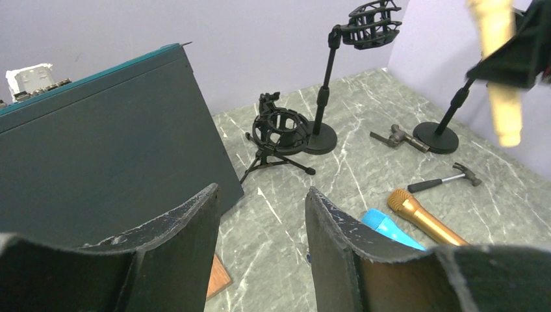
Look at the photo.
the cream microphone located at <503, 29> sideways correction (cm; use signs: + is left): -28.3
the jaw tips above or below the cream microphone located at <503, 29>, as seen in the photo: below
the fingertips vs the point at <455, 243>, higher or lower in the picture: higher
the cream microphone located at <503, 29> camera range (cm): 33.8
